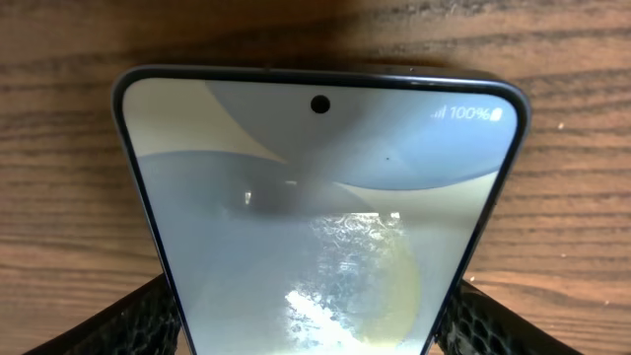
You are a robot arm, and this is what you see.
| fingertips to the phone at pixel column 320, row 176 | 4.4 centimetres |
